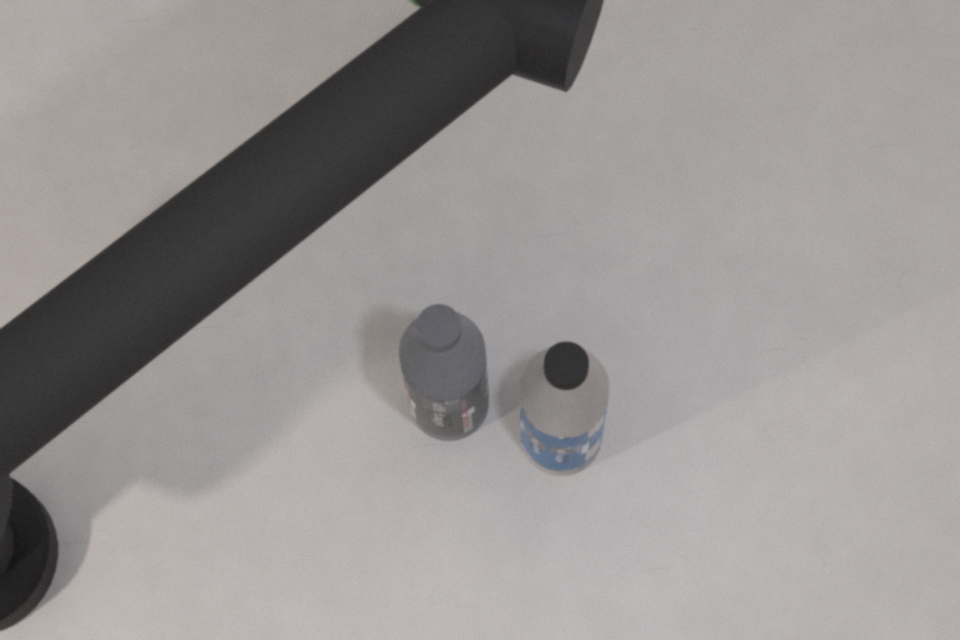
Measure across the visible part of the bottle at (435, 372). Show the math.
Actual size: about 5.7 cm
Endpoints: (403, 375), (486, 369)
Apparent size = sqrt((486 - 403)^2 + (375 - 369)^2) = 83 px
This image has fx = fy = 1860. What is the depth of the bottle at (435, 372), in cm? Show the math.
Distance from the camera = focal length * actual size / apparent size = 1860 * 5.7 / 83 = 127.7 cm
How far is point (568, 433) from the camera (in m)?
1.28
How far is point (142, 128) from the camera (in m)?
1.50
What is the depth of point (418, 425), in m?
1.41
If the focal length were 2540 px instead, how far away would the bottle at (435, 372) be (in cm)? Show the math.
Distance from the camera = focal length * actual size / apparent size = 2540 * 5.7 / 83 = 174.4 cm
